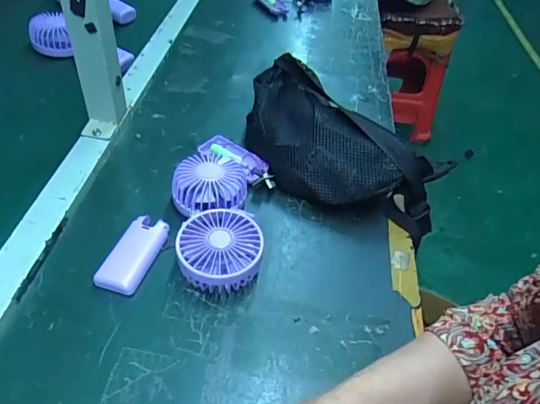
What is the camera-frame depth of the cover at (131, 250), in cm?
44.0
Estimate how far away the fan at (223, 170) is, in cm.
51.2
